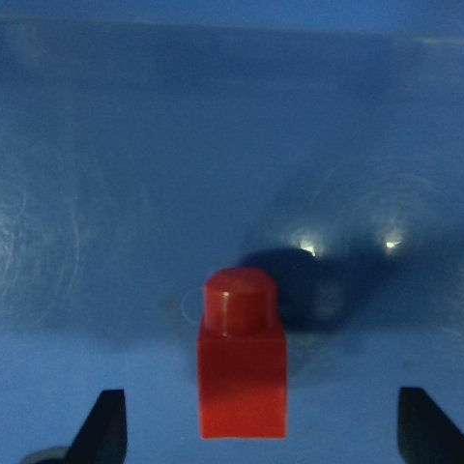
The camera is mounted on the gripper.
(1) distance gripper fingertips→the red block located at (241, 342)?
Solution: Approximately 2.4 centimeters
